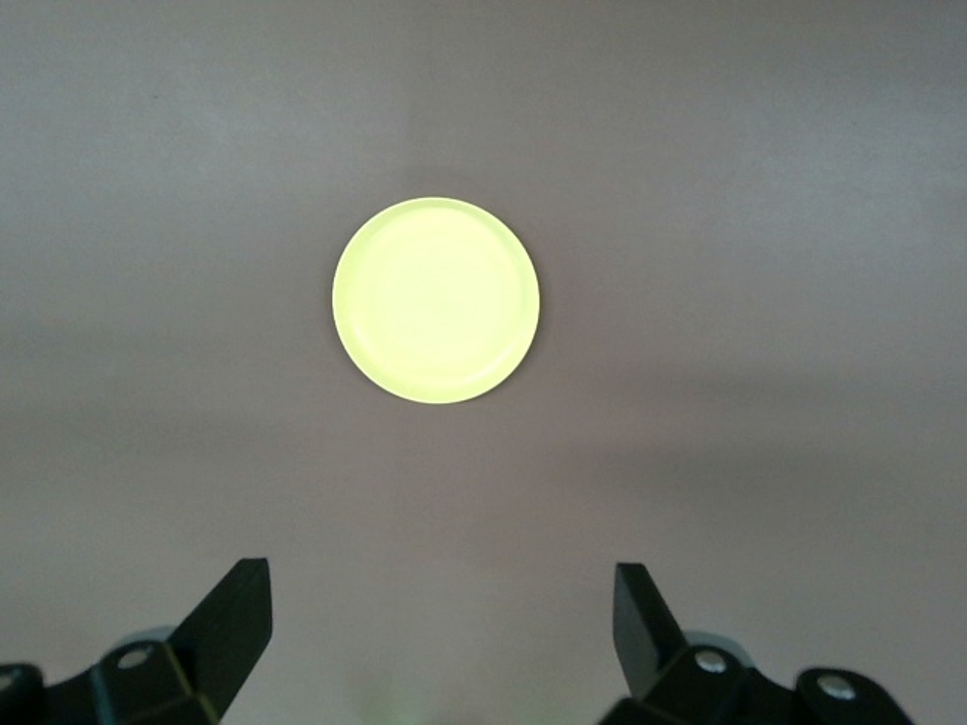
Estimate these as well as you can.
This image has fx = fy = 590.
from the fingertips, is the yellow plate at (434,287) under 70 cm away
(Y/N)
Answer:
Y.
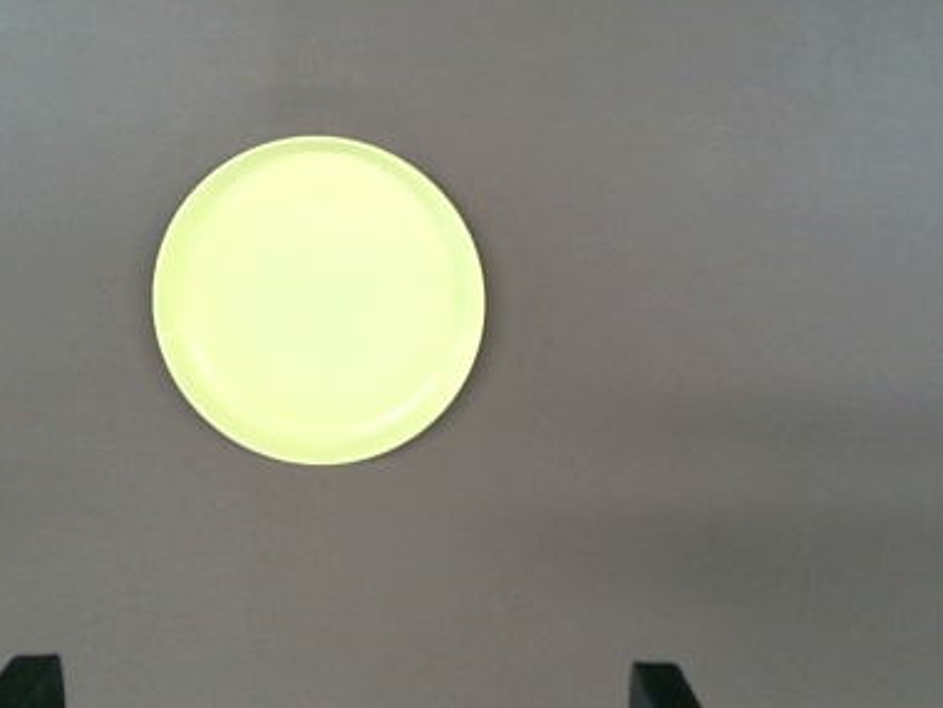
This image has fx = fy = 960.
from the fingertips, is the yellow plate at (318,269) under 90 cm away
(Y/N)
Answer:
Y.
